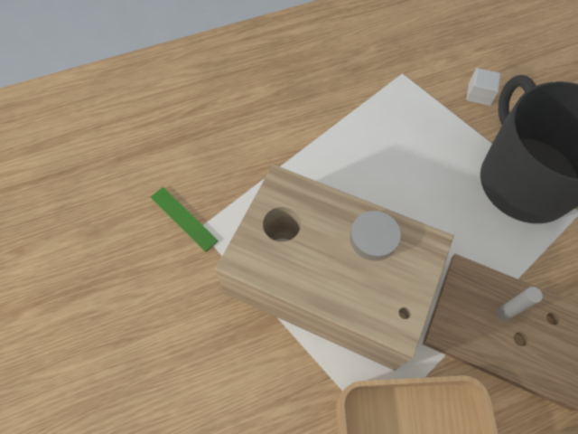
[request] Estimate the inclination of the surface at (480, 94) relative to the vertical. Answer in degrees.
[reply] 0
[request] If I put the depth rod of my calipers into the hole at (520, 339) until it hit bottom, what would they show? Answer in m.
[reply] 0.007
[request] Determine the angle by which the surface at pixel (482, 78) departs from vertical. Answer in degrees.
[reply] 90
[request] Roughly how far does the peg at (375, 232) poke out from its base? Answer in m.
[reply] 0.010
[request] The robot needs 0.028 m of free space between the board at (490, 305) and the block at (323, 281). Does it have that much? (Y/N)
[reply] N
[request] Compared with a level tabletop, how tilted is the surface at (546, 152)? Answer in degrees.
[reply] 0
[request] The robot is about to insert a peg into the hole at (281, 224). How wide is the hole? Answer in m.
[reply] 0.029
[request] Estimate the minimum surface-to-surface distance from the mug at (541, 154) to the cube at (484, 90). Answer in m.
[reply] 0.017
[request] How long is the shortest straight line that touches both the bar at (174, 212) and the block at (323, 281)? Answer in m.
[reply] 0.026
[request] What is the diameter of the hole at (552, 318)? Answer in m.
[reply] 0.010
